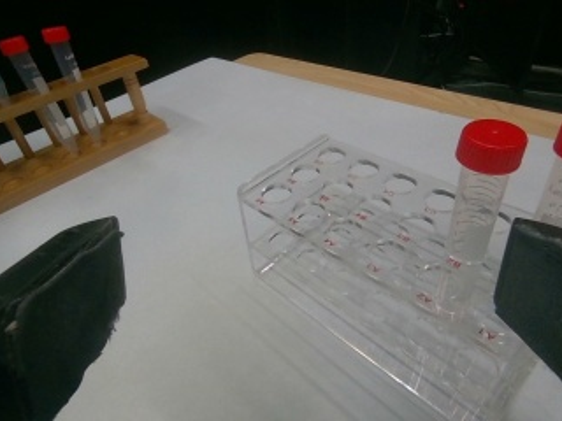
Input: What distance separates the spot at pixel 410,20 from the camera? A rough figure will do. Say it as you would aloud.
Output: One hundred forty-three centimetres.
Input: Is the camera more than 140 centimetres away from the spot at pixel 466,62? Yes or no?
Output: Yes.
Input: Give me the range from the camera to the wooden rack at 21,158. A rough figure will do. Say it as you would aloud.
Output: Forty centimetres.
Input: Along the viewing direction, how far away is the spot at pixel 93,74? A rough figure will do. Say it as you would aloud.
Output: Thirty-seven centimetres.
Input: I need to know if the spot at pixel 499,249 is closer than 8 centimetres to the camera. Yes or no?
Output: No.
Input: What's the depth to the spot at pixel 482,32? A rough figure will do. Say it as you would aloud.
Output: One hundred eighty-three centimetres.
